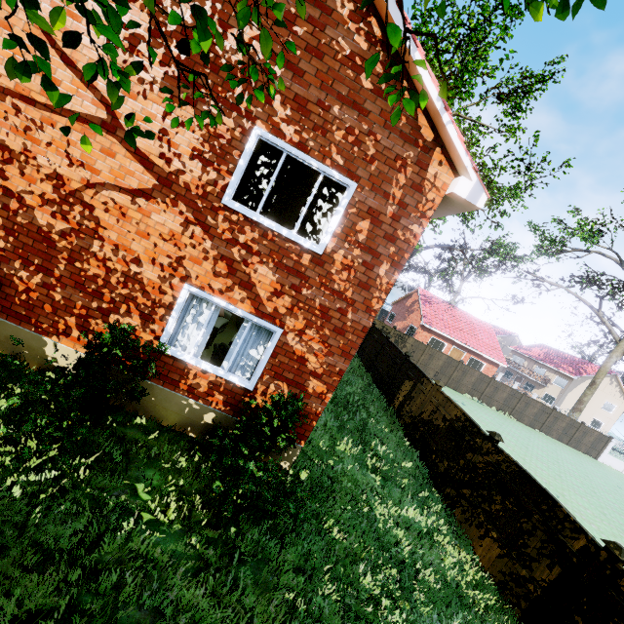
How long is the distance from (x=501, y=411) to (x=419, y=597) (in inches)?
1046

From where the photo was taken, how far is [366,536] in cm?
600

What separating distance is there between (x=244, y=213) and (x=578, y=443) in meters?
36.6

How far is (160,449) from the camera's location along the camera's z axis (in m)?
5.54

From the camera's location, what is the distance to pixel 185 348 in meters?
6.20

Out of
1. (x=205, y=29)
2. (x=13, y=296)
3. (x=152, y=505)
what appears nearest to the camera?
(x=205, y=29)

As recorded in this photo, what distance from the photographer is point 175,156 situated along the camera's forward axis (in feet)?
17.5

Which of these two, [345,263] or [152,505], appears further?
[345,263]

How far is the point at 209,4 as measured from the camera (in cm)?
493

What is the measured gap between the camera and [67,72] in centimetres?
501

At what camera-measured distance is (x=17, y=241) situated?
5473mm

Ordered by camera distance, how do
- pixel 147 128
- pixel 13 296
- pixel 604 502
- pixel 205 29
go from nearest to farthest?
pixel 205 29
pixel 147 128
pixel 13 296
pixel 604 502

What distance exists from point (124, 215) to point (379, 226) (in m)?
4.56

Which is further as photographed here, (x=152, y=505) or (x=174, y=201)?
(x=174, y=201)

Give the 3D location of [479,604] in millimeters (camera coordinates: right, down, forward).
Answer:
(3157, 5532, 5891)

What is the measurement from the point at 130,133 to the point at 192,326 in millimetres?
4091

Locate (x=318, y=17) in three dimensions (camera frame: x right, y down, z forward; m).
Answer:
(0.10, -4.77, 5.04)

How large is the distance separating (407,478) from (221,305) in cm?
690

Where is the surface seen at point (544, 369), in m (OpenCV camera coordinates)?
(36.66, 8.99, 49.19)

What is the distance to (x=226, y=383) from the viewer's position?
20.4 ft

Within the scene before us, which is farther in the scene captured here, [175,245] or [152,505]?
[175,245]

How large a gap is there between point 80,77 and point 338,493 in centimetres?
893

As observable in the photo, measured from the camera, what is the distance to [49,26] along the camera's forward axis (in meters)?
1.79
